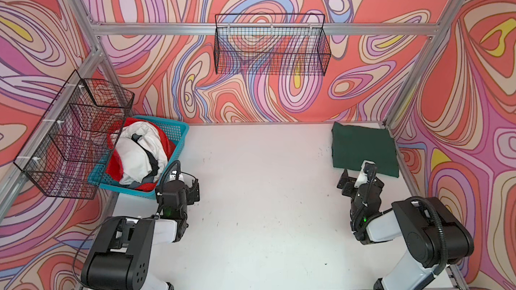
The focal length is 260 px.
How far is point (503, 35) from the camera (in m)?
0.711
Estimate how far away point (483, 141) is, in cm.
76.2
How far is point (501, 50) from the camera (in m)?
0.713
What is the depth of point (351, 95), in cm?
117.7
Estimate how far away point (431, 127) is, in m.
0.991
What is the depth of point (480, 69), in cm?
78.1
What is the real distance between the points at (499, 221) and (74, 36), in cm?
137.6
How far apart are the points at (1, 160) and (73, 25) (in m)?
0.500
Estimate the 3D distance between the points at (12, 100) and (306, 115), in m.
1.050
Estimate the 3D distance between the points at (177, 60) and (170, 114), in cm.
28.8
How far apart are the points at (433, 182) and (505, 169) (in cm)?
28.7
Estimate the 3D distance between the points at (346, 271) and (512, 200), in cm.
47.2
